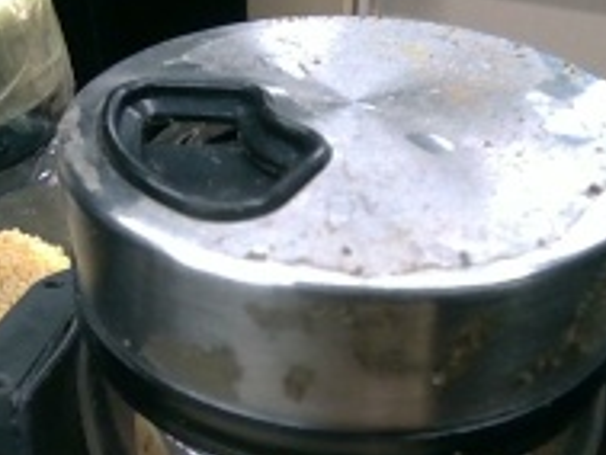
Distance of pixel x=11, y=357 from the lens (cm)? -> The camera is 7.1 centimetres from pixel x=11, y=357.
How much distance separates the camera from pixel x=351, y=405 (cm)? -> It's 5.6 centimetres away.
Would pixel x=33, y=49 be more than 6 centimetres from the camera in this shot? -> yes
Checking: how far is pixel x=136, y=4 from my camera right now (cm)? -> It's roughly 126.8 centimetres from the lens.
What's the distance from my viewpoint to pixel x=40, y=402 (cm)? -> Looks like 6.8 centimetres.
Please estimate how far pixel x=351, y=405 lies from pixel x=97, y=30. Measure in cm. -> Roughly 131.4 centimetres.
